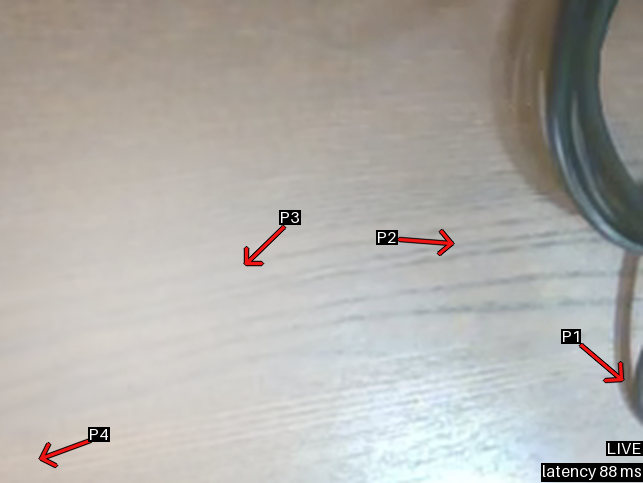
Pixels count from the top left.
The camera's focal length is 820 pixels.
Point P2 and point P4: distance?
12.4 cm.
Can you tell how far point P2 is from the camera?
23.2 cm.
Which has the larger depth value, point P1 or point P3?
Point P1.
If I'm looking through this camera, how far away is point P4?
21.1 cm.
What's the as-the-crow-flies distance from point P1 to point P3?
14.7 cm.
